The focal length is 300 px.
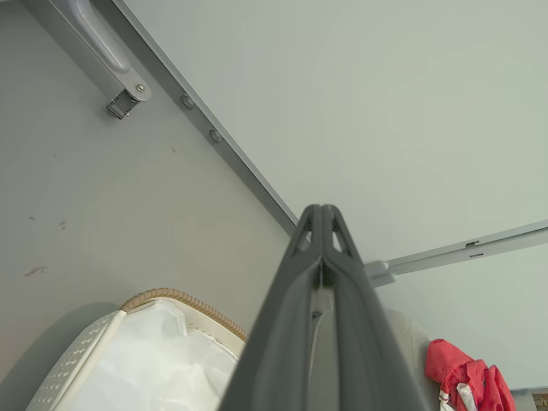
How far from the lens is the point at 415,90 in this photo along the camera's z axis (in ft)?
1.873

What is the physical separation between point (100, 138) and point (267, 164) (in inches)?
14.06

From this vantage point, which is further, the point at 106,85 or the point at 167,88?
the point at 167,88

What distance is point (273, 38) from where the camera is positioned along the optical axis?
0.593m

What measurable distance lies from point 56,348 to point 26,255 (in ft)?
0.458

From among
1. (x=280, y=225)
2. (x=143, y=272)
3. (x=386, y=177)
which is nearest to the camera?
(x=143, y=272)

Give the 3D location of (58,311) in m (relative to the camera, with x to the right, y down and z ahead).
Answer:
(-0.313, 0.155, 0.446)

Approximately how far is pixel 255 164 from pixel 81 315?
0.484m

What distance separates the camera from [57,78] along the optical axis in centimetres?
57.6

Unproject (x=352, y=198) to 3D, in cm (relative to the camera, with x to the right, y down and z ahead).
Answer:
(21.0, -1.9, 75.9)

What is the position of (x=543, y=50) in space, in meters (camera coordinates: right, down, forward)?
(0.481, -0.283, 0.458)

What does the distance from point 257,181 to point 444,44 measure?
1.735 ft

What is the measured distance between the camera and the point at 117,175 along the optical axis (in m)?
0.599

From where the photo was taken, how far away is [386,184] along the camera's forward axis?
0.711 metres

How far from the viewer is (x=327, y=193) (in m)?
0.773

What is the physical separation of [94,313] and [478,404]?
680mm

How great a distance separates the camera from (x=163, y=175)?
0.682 m

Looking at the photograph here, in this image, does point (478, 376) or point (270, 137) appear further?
point (270, 137)

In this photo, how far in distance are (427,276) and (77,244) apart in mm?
881

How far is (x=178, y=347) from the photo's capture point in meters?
0.451

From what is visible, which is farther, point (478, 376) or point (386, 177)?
point (386, 177)

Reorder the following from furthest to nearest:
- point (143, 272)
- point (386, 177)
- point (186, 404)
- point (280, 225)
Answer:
point (280, 225), point (386, 177), point (143, 272), point (186, 404)

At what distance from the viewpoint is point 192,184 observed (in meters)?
0.737
